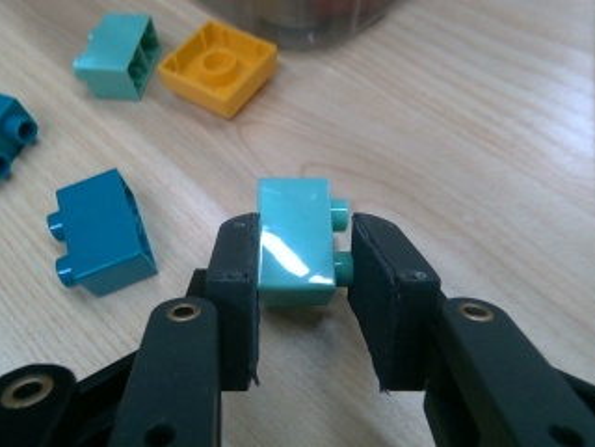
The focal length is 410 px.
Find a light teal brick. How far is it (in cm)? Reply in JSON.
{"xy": [294, 244], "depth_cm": 9.2}
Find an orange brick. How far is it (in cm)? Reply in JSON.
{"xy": [218, 66], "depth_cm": 15.2}
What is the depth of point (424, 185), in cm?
13.2
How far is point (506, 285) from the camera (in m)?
0.115
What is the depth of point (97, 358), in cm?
11.0
